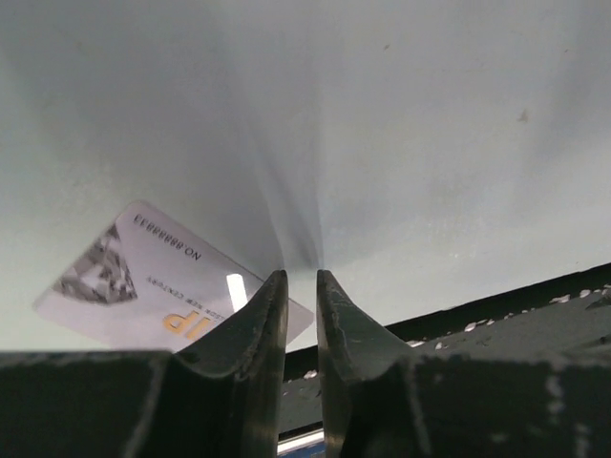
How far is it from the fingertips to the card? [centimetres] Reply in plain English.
I'd put it at 5.1 cm.

